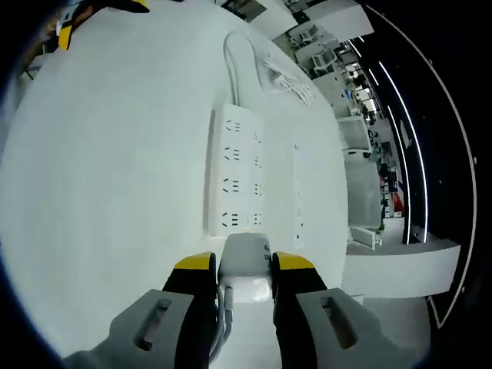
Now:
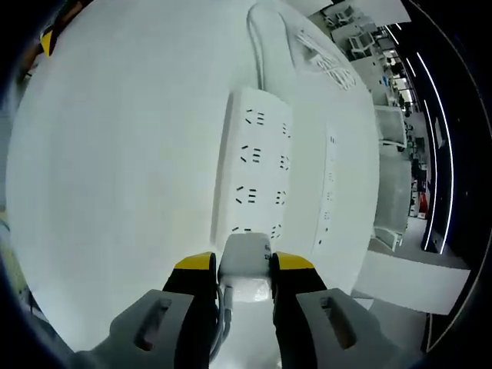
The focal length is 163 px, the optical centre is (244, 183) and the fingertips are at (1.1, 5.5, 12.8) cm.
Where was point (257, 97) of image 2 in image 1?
[235, 110]
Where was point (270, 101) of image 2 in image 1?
[244, 113]
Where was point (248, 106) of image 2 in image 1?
[228, 118]
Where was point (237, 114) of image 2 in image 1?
[219, 124]
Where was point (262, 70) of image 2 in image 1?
[236, 90]
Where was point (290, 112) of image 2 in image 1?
[261, 123]
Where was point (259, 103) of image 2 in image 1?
[236, 115]
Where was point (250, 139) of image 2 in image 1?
[230, 142]
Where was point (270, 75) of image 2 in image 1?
[243, 94]
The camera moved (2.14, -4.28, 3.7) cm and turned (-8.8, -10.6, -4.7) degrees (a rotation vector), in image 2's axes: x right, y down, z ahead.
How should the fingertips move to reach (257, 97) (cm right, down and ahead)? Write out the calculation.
In image 1: (235, 110)
Lens distortion: too large to triangulate
Depth: about 18.0 cm
Right of the camera: about 1.7 cm
Down from the camera: about -10.6 cm
Offset = (right, down, depth) - fingertips = (1.7, -10.6, 18.0) - (1.1, 5.5, 12.8) = (0.6, -16.1, 5.2) cm
Is that point where the fingertips would close? no
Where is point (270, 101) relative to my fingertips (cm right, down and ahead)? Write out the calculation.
In image 1: (244, 113)
Lens distortion: too large to triangulate
Depth: about 18.7 cm
Right of the camera: about 3.3 cm
Down from the camera: about -10.5 cm
Offset = (right, down, depth) - fingertips = (3.3, -10.5, 18.7) - (1.1, 5.5, 12.8) = (2.2, -16.0, 5.9) cm
Is that point where the fingertips would close? no
